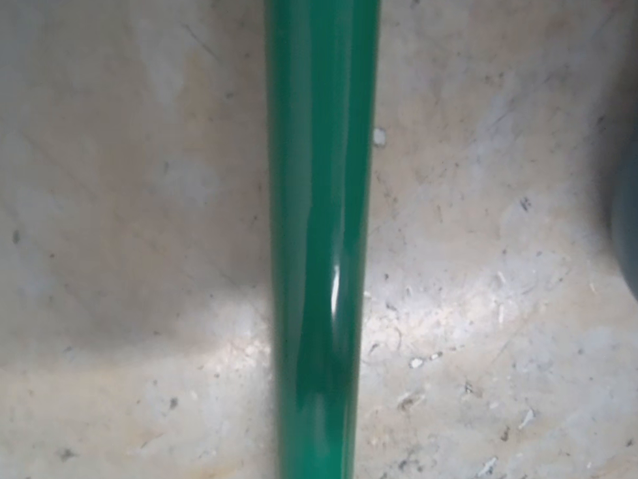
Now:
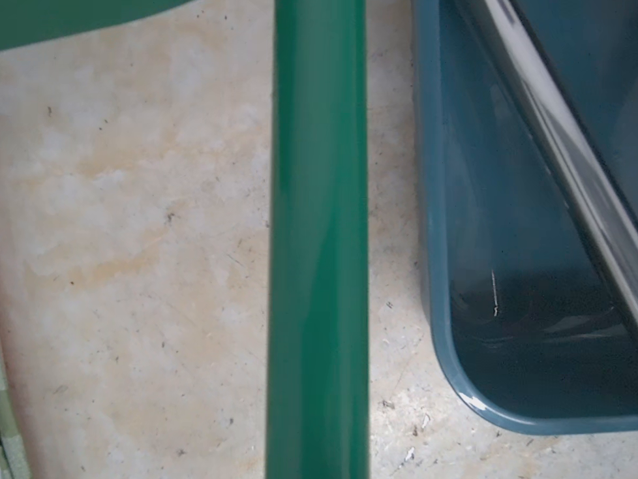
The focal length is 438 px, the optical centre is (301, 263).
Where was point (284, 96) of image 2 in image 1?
moved
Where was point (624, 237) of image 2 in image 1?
out of view
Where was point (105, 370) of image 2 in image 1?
out of view
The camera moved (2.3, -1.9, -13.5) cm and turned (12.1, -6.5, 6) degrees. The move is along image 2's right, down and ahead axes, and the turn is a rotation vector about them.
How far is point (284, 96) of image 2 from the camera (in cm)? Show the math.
Same point in image 1: it moved, so can't triangulate
Depth by eye ≈ 9.3 cm
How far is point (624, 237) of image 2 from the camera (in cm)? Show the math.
Same point in image 1: out of view, so can't triangulate
Depth by eye ≈ 18.0 cm
